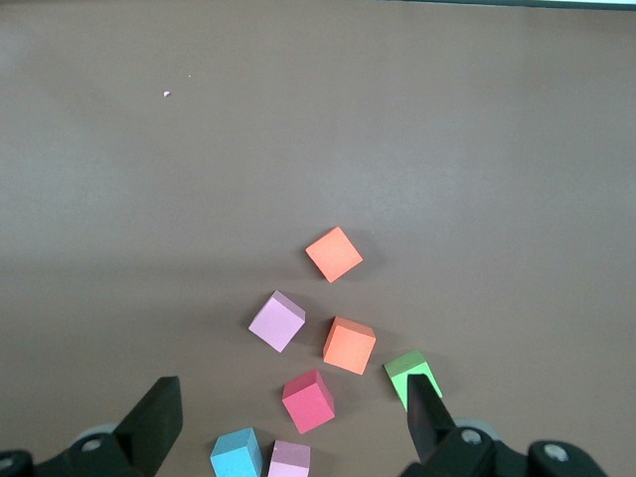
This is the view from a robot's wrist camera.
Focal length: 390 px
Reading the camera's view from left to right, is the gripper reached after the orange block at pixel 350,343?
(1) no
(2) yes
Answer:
1
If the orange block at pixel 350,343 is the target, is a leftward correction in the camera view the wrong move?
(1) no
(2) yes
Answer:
2
